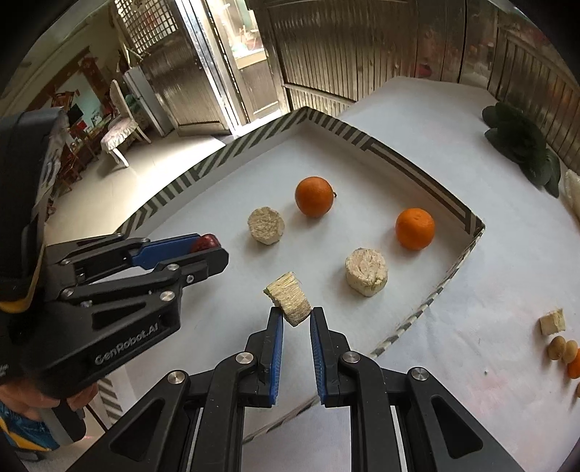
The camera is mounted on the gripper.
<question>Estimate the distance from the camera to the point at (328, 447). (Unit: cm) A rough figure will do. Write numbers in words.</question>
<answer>eleven centimetres</answer>
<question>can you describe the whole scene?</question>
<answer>a white tray with a dark striped rim sits on a pale surface, holding some orange balls and beige chunks. a black gripper reaches in with a beige piece between its prongs, and more small items lie off to the right. in the background there's a metallic-looking panel and a chair on a light floor.</answer>
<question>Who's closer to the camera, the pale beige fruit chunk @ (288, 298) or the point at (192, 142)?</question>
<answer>the pale beige fruit chunk @ (288, 298)</answer>
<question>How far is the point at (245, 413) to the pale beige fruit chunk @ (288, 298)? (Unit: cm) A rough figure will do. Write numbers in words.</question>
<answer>nine centimetres</answer>
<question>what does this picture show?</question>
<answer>a black gripper holds a pale beige chunk between two prongs over a white tray with a striped rim, with a few round orange and beige pieces in it.</answer>
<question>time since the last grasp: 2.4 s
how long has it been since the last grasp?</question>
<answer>2.4 s</answer>
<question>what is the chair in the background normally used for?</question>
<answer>sitting on</answer>
